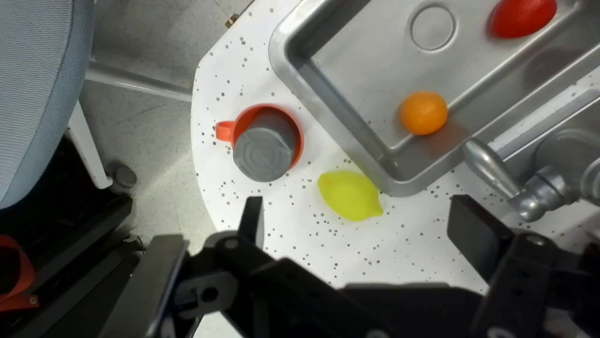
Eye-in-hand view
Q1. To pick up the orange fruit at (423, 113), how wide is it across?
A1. 1.7 inches

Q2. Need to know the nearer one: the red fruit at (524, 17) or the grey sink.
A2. the red fruit

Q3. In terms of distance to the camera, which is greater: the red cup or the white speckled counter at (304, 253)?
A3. the white speckled counter

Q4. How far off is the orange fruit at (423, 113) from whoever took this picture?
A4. 12.2 inches

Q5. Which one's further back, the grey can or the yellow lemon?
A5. the yellow lemon

